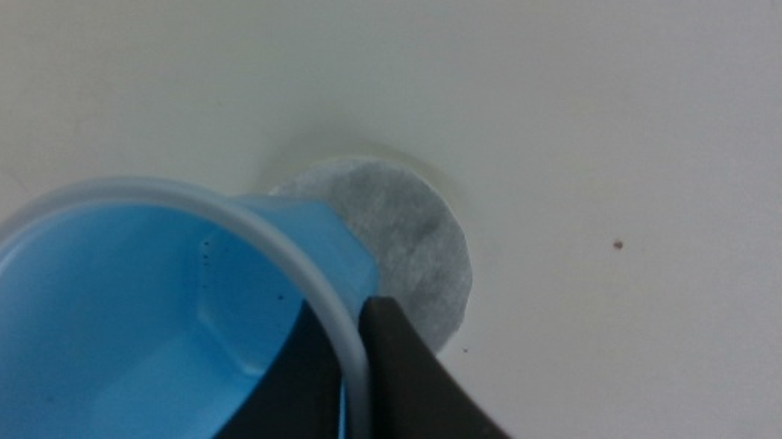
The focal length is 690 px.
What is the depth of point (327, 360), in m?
0.094
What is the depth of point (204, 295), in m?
0.186
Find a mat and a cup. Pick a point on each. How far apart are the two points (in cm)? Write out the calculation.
Mat: at (410, 245), depth ≈ 25.8 cm
Cup: at (129, 325), depth ≈ 16.4 cm
Gap in the image plane ≈ 8.1 cm
Depth gap = 25.8 − 16.4 = 9.4 cm
Distance = √(gap in the image plane² + depth gap²) = √(8.1² + 9.4²) = 12.4 cm
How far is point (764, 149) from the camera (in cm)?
24.3
